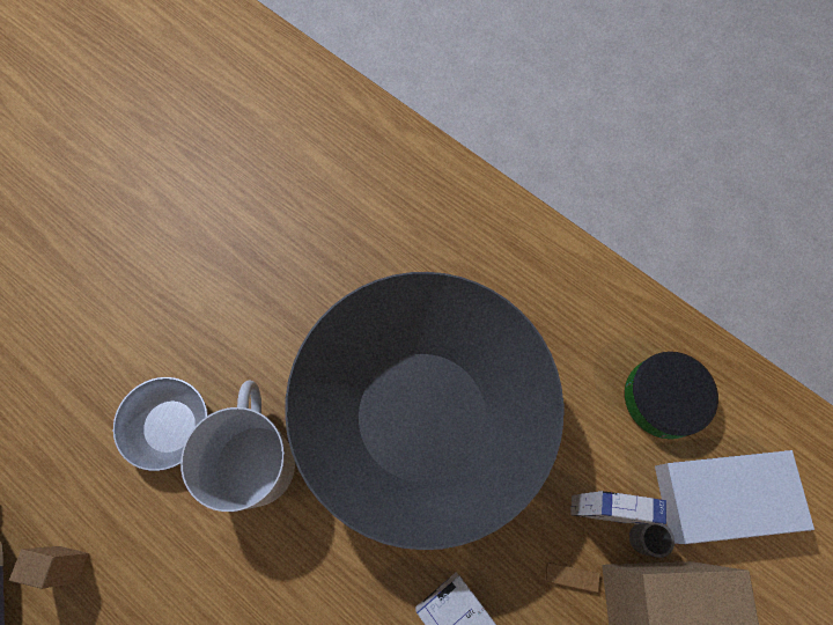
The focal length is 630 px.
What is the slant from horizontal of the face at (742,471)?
~0 deg
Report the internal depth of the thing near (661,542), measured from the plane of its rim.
~1.3 inches
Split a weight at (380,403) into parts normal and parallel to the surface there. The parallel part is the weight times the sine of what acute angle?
~0 deg
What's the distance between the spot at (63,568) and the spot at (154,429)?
~5.6 inches
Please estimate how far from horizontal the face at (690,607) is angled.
~0 deg
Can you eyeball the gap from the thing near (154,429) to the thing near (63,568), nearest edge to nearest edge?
~3.6 inches
